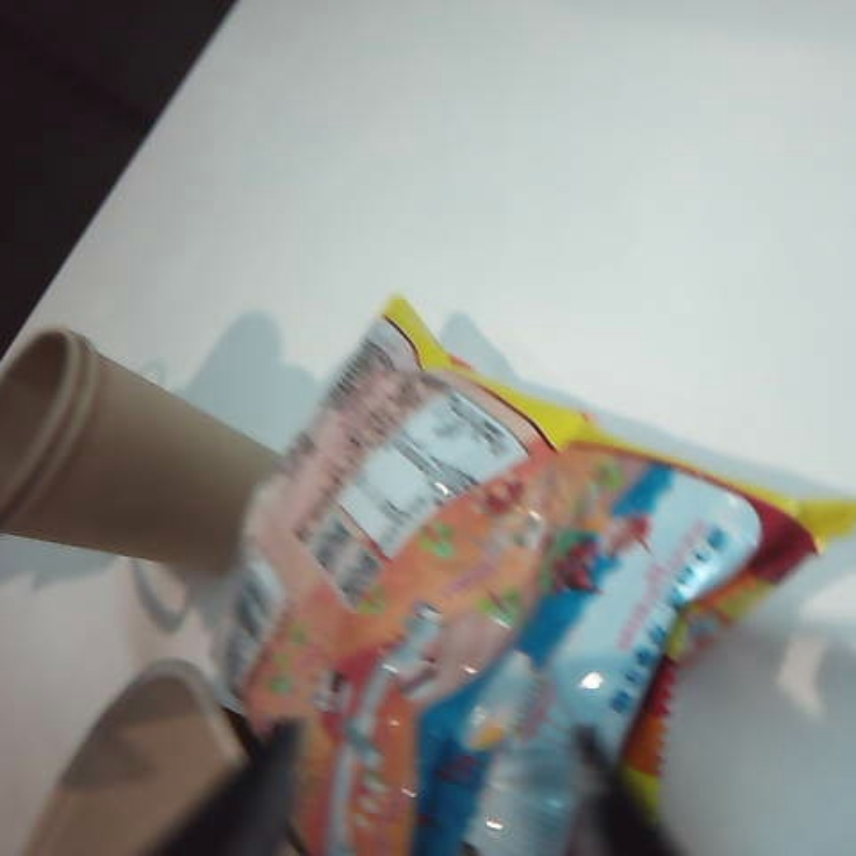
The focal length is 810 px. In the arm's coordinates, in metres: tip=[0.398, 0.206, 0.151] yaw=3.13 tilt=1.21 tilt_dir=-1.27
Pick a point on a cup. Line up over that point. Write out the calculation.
Cup: at (81, 453)
Going straight down, the gripper lands at: (800, 828)
Gap right in the image ≈ -0.175 m
Gap up in the image ≈ 0.104 m
Image right, in the arm's axes = (cos(yaw), sin(yaw)) = (cos(3.13), sin(3.13)) = (-1.000, 0.012)
Image up, in the arm's axes = (-sin(yaw), cos(yaw)) = (-0.012, -1.000)
Move = gap right * image right + gap up * image up = -0.175 * (-1.000, 0.012) + 0.104 * (-0.012, -1.000) = (0.174, -0.106) m
New position = tip + move = (0.398, 0.206) + (0.174, -0.106) = (0.572, 0.100) m
Distance to move = sqrt(0.174^2 + (-0.106)^2) = 0.204 m
Lined up before the move (within 0.02 m)? 0.204 >= 0.02, so no
